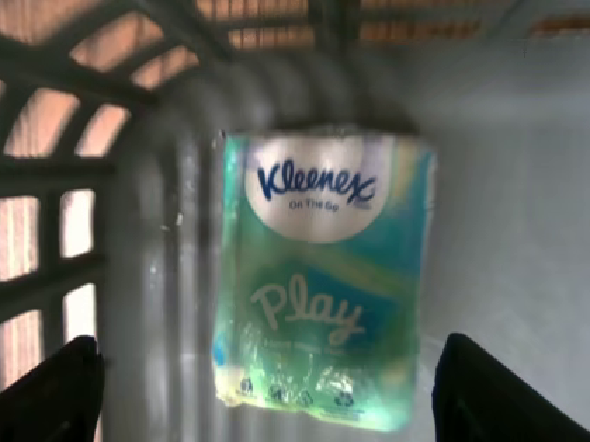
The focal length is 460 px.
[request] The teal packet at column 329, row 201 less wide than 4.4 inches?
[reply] Yes
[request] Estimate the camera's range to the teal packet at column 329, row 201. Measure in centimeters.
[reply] 11.2 centimeters
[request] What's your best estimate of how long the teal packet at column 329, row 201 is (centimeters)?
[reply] 7.2 centimeters
